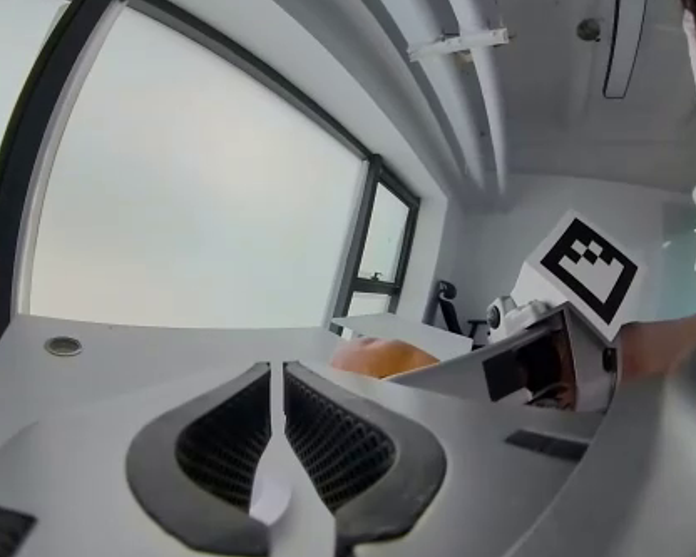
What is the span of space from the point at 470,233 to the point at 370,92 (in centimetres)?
247.3

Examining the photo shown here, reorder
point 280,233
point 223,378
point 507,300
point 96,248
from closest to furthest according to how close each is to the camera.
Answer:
point 507,300, point 223,378, point 96,248, point 280,233

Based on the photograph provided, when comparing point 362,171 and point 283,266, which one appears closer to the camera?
point 283,266

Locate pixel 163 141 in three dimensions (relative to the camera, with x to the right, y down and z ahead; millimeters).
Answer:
(-615, -465, 625)

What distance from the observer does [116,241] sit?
1.958 feet

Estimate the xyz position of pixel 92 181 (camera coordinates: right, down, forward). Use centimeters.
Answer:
(-76.6, -27.8, 48.0)

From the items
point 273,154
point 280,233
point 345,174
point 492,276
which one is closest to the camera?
point 273,154

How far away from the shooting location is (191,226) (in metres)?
0.81

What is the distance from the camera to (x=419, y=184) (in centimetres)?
204.3

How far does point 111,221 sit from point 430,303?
2494 mm

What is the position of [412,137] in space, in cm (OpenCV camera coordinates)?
(42.8, -83.1, 142.3)

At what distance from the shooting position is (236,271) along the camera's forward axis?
1.04m

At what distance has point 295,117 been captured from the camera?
1.08 m

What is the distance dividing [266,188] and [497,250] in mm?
2779

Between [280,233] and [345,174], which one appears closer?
[280,233]

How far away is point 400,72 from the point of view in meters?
1.06

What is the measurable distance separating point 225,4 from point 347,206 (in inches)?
49.50

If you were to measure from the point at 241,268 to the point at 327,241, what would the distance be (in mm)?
600

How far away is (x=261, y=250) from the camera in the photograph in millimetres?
1124

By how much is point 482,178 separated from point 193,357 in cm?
245.5

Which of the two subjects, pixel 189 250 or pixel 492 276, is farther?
pixel 492 276

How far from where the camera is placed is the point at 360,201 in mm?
1643

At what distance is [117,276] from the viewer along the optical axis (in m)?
0.63
